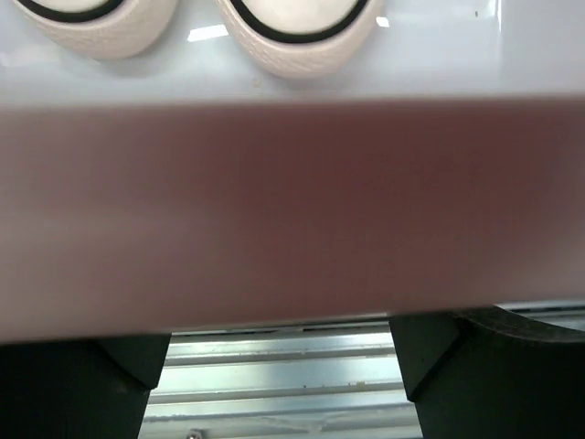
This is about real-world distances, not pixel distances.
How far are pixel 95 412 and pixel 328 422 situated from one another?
225 mm

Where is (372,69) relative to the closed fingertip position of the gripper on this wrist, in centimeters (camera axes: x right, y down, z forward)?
(6.0, -12.5, 10.0)

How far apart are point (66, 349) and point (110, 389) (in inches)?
0.86

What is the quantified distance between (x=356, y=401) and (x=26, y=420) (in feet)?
0.806

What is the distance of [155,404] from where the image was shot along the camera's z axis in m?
0.261

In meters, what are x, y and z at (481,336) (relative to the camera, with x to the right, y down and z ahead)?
(0.037, 0.022, 0.071)

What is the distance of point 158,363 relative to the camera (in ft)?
0.406

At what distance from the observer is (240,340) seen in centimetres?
26.2

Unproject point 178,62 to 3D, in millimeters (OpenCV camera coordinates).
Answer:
(-79, -110, 240)

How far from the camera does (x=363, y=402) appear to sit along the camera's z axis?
0.889 ft

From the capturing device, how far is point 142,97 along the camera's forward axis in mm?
242

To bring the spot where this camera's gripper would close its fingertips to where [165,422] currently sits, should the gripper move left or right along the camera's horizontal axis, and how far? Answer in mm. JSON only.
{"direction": "left", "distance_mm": 90}

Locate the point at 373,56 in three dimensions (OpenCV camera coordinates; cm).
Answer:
(5.5, -11.7, 24.8)

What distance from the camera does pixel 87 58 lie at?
23.7 cm

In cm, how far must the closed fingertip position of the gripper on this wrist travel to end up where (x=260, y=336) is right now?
13.3

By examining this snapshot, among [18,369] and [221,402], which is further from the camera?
[221,402]

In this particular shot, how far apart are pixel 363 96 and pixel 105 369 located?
227mm

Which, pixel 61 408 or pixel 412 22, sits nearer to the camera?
pixel 61 408

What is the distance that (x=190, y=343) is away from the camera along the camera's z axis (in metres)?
0.260

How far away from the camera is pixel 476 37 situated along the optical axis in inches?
9.89

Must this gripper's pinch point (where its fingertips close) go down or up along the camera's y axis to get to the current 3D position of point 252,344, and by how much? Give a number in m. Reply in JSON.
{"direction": "down", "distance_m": 0.072}

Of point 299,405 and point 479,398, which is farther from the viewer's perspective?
point 299,405

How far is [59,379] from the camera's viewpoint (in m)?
0.073

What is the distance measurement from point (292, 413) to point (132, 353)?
0.657ft

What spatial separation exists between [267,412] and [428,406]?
0.653 feet
